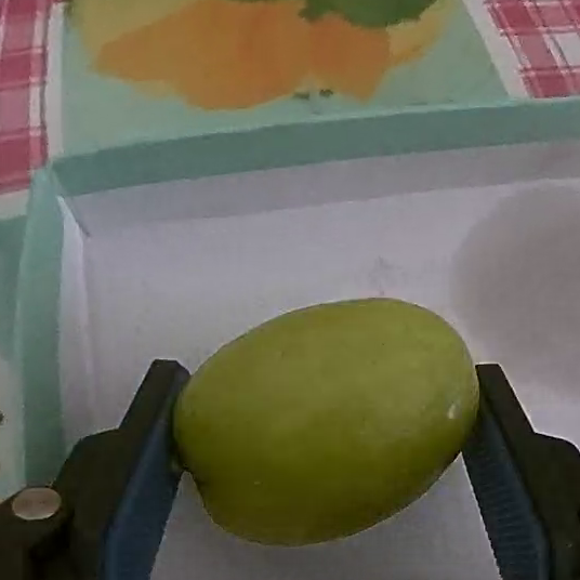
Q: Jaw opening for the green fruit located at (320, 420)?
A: I'd say 0.047 m.
